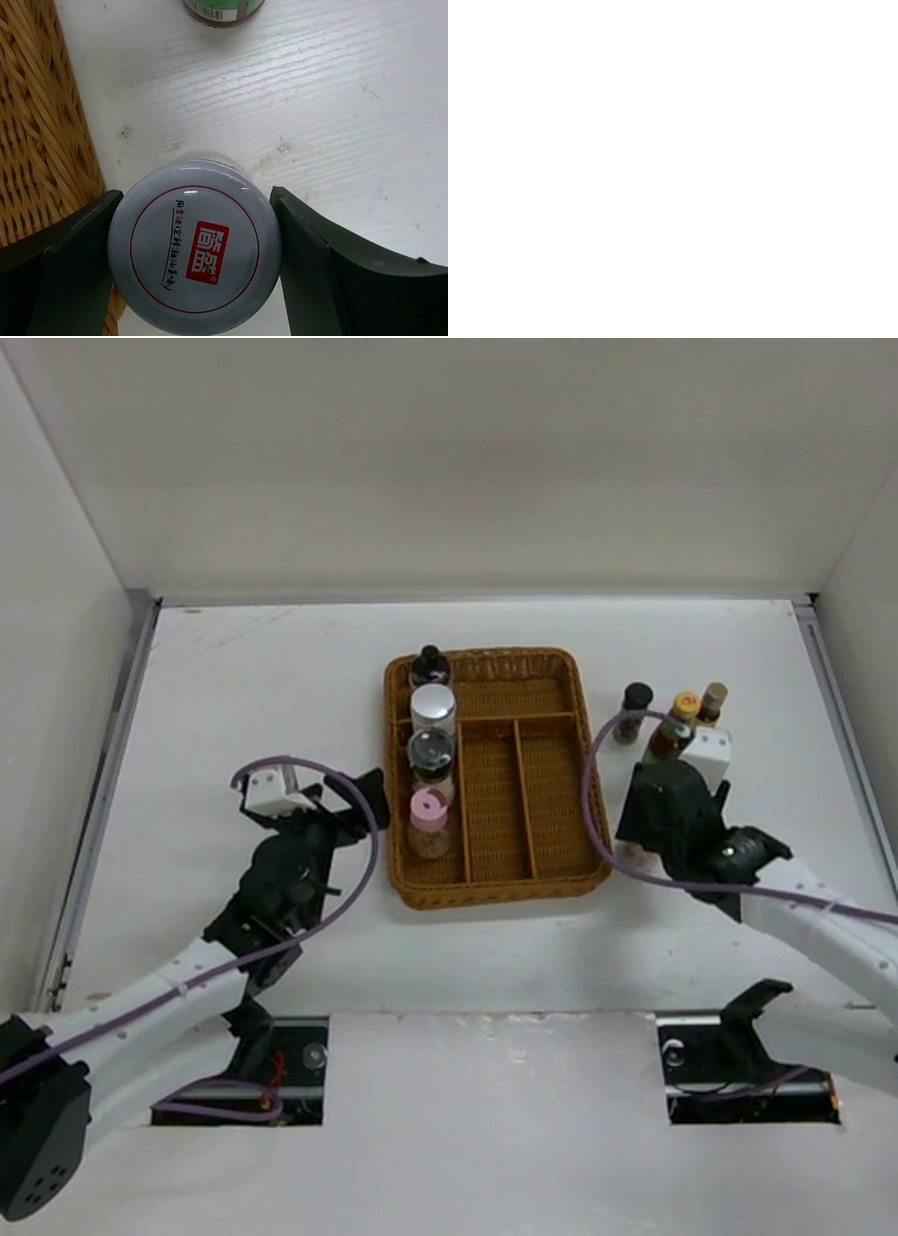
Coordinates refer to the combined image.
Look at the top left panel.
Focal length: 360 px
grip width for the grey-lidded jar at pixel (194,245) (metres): 0.055
